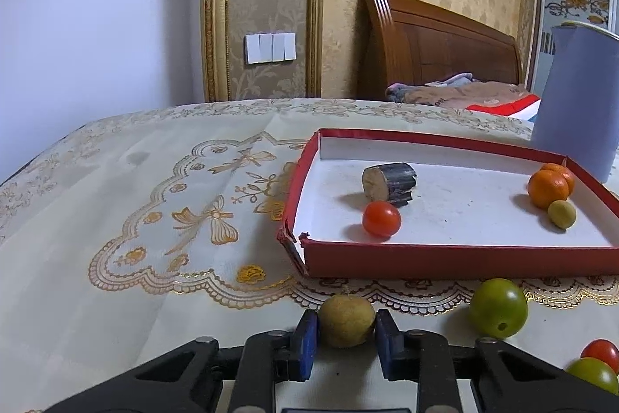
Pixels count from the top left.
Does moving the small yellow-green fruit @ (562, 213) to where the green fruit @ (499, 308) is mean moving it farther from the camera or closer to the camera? closer
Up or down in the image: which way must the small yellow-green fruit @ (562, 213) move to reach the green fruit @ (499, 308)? down
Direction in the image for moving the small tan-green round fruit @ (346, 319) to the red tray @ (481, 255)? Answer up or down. up
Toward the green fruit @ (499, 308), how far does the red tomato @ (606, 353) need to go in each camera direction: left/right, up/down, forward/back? left: 2.6 inches / up: 1.1 inches / forward: 1.0 inches
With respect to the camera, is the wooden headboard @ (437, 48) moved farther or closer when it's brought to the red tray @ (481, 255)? closer
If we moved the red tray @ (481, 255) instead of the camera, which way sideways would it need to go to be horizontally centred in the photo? left
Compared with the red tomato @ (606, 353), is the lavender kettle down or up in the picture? up
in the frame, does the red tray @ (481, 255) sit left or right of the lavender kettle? left
